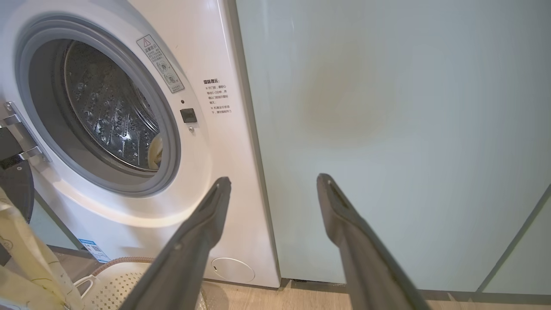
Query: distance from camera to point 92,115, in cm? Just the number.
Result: 47.1
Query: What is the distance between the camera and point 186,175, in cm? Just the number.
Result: 40.1
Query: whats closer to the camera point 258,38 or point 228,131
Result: point 258,38
